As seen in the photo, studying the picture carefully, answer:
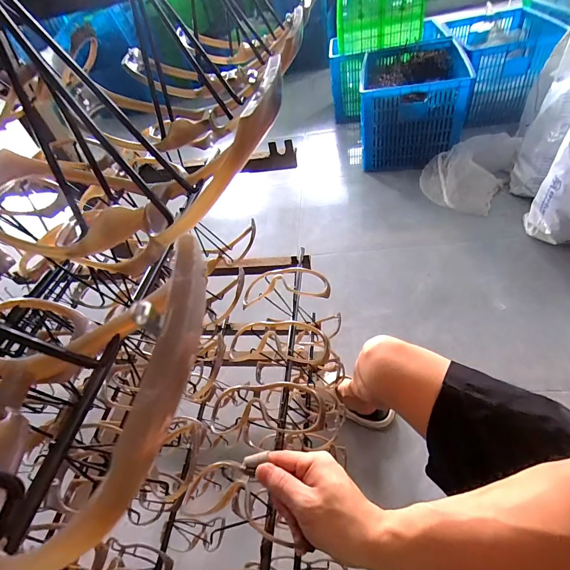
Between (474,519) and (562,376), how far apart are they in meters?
0.758

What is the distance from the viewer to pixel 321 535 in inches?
10.78

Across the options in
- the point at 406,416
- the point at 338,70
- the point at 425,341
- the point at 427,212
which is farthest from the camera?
the point at 338,70

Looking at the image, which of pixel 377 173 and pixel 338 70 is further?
pixel 338 70

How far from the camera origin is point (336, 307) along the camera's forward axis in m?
1.038

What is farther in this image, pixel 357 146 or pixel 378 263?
pixel 357 146

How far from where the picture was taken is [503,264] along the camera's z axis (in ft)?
3.549

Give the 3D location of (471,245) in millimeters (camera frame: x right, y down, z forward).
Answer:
(664, -141, 1184)

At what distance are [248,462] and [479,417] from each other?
274mm

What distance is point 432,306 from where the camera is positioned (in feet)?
3.379

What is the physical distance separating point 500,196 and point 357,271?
0.666m

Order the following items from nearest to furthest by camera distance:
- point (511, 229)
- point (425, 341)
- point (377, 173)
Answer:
point (425, 341) < point (511, 229) < point (377, 173)

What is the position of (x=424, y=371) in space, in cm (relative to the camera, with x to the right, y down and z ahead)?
(18.3, 11.4, 43.6)

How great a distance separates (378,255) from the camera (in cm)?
117.4

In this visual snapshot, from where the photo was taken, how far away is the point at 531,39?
5.333 feet

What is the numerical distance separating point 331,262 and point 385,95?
2.421 ft

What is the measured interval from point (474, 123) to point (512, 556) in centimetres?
187.9

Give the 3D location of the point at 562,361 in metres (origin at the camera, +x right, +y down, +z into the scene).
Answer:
(0.700, 0.192, 0.837)

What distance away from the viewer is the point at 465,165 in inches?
50.09

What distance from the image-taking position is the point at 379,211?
139.1 centimetres

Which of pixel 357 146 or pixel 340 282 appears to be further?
pixel 357 146

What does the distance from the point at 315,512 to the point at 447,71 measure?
1947mm

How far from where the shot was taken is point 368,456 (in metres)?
0.752
